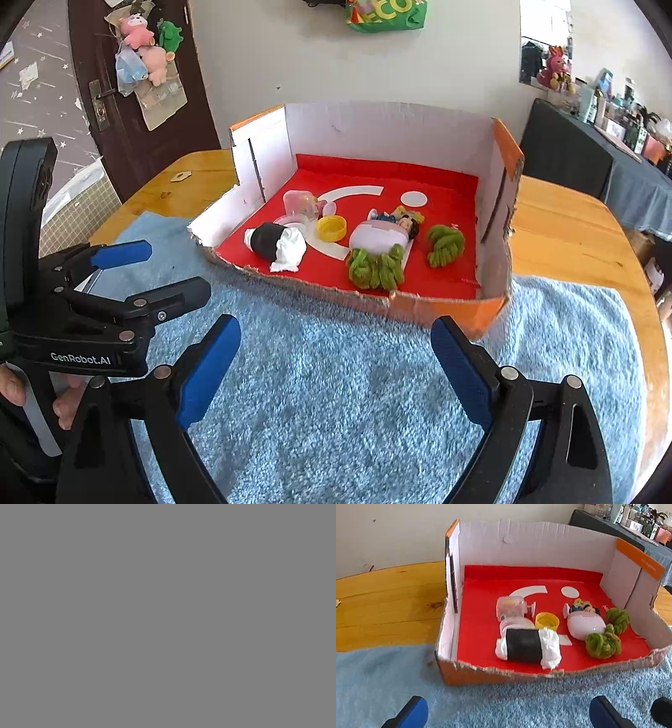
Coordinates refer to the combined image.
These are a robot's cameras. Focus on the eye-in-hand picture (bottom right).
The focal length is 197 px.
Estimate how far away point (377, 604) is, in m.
0.279
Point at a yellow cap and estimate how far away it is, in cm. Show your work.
Position in the image: (546, 620)
Opposite edges: (535, 619), (559, 622)
Span in pixels = √((559 − 535)² + (622 − 619)²) = 24 px
True span ≈ 3.1 cm
Depth = focal length × true span / span in pixels = 197 × 3.1 / 24 = 25.4 cm
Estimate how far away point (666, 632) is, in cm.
20.2
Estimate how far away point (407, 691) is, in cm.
17.5
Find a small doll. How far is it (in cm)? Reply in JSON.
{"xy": [581, 607], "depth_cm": 26.8}
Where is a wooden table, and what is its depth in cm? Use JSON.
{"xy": [363, 611], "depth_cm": 26.5}
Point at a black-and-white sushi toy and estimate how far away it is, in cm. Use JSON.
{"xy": [527, 647], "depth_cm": 19.2}
